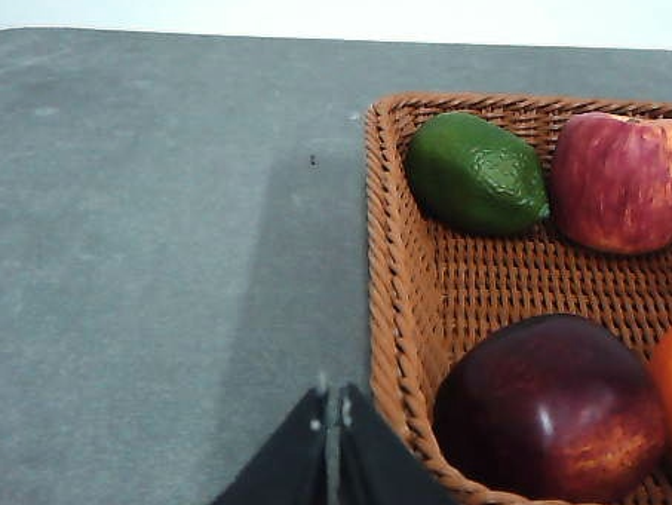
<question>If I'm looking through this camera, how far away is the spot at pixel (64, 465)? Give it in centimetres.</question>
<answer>25.3 centimetres</answer>
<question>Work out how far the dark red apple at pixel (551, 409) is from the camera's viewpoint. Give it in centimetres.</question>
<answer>19.4 centimetres</answer>
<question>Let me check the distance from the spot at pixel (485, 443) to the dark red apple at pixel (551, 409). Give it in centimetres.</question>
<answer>2.2 centimetres</answer>
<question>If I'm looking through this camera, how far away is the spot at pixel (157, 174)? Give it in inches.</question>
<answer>17.6 inches</answer>
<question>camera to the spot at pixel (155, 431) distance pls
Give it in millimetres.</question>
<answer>268 millimetres</answer>
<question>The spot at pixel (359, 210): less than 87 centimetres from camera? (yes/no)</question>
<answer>yes</answer>
